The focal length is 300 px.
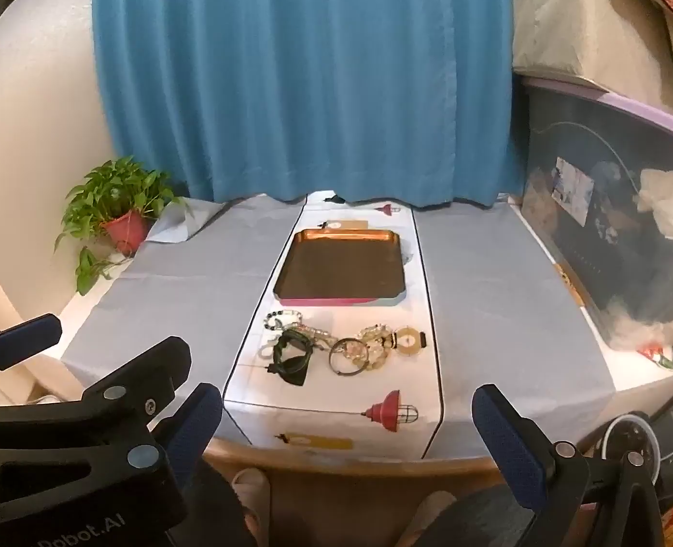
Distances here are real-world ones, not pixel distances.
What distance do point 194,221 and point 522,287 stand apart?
0.87 m

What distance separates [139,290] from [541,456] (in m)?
0.80

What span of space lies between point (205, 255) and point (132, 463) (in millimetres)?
742

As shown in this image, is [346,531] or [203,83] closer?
[346,531]

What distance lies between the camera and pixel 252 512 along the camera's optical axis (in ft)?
1.75

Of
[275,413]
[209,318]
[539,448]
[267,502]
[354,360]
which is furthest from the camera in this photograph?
[267,502]

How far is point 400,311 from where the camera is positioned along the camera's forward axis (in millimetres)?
511

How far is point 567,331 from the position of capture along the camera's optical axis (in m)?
0.42

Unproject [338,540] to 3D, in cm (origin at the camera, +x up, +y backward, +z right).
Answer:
(-70.3, -55.1, -0.2)

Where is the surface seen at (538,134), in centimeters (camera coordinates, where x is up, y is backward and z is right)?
(38.3, -59.0, 52.6)

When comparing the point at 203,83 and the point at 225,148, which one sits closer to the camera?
the point at 203,83

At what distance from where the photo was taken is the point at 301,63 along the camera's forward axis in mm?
659

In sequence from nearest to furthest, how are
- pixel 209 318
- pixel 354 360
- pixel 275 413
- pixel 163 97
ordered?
pixel 275 413
pixel 354 360
pixel 209 318
pixel 163 97

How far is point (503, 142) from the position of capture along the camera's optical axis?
642 millimetres

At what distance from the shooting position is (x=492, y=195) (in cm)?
75.1

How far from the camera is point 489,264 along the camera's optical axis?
0.60 m

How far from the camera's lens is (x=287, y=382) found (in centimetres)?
41.3

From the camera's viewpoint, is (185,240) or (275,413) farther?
(185,240)

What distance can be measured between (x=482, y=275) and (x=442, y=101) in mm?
433

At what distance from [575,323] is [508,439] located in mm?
536

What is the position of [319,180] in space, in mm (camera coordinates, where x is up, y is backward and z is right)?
(286, -884, -52)

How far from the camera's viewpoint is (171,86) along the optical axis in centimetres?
64.0

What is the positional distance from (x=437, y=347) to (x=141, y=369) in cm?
43.6
